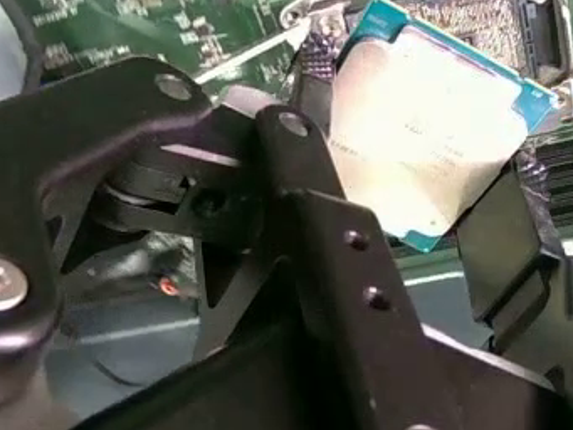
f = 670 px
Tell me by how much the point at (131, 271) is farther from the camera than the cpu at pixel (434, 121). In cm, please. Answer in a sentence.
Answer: Along the optical axis, the point at (131, 271) is offset behind the cpu at pixel (434, 121) by 19.2 cm.
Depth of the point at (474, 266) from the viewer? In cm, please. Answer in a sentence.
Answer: Along the camera's viewing axis, the point at (474, 266) is 14.4 cm out.
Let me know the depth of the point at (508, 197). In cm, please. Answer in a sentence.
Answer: The photo places the point at (508, 197) at a depth of 14.1 cm.
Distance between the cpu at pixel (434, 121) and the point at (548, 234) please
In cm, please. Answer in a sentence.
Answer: The distance from the cpu at pixel (434, 121) to the point at (548, 234) is 3.3 cm.
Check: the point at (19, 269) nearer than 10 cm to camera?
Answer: yes
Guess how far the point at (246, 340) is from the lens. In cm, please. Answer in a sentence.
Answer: The photo places the point at (246, 340) at a depth of 7.7 cm.
